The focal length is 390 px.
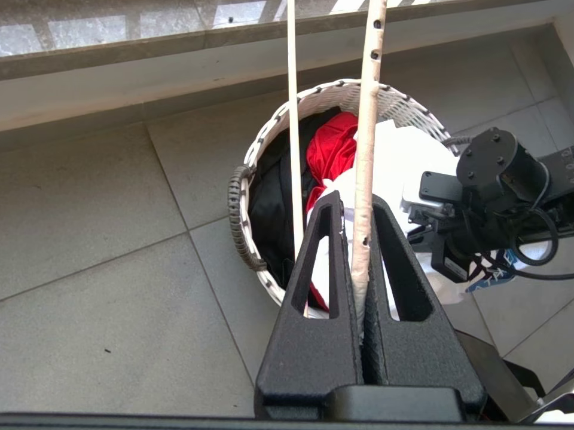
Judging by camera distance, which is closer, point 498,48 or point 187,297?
point 187,297

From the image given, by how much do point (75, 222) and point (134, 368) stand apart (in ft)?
0.92

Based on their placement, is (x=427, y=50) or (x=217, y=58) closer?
(x=217, y=58)

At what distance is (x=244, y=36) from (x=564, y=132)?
123.5 centimetres

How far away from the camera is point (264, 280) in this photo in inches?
18.63

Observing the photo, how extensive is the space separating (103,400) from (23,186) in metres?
0.39

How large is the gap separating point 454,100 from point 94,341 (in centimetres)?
108.4

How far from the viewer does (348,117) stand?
0.59 m

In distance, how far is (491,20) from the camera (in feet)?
3.27

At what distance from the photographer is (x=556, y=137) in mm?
1263

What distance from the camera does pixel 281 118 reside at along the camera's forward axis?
20.86 inches

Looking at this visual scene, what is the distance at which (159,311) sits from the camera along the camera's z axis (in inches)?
28.81

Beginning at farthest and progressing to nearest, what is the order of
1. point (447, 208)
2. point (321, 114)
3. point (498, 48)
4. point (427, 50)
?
point (498, 48) > point (427, 50) > point (321, 114) > point (447, 208)

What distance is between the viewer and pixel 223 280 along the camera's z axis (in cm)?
78.4

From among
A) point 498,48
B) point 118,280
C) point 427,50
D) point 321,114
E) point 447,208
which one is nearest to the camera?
point 447,208

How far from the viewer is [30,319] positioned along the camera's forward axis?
665mm

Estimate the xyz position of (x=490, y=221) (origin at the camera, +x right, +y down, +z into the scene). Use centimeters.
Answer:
(18.3, 0.6, 33.6)

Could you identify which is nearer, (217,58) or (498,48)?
(217,58)

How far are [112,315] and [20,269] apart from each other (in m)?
0.16

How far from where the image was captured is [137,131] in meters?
0.78

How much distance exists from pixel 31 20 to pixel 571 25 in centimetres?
146.8

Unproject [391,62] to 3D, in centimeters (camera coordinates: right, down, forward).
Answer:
(28.3, -41.0, 102.7)

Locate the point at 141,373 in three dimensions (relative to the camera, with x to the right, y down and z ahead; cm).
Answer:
(-25.7, 28.3, 70.2)
